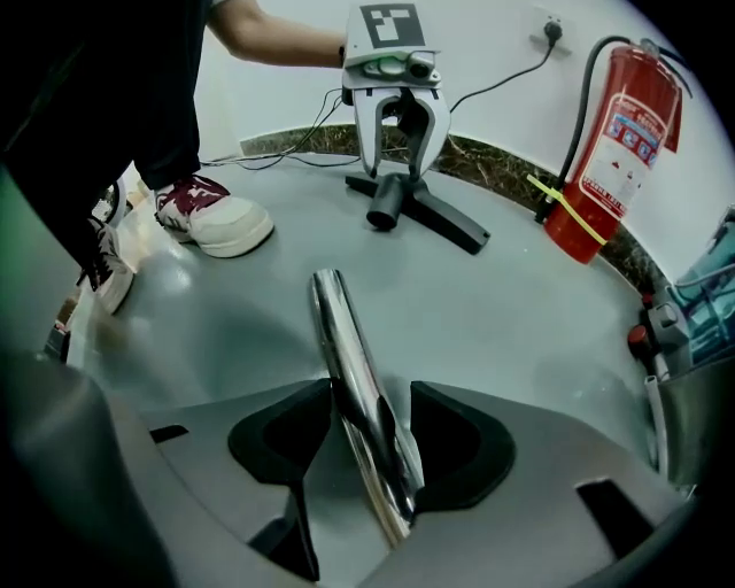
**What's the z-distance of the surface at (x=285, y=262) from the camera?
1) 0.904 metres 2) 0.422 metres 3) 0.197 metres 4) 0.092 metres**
3

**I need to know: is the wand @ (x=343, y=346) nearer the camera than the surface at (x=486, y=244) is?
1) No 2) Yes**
2

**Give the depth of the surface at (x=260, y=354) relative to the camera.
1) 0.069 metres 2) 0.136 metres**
2

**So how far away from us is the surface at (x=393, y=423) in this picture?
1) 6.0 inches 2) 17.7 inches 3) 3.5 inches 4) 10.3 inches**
3

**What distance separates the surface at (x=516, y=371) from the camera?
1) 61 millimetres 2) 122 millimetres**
2

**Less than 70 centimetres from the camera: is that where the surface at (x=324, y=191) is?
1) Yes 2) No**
1

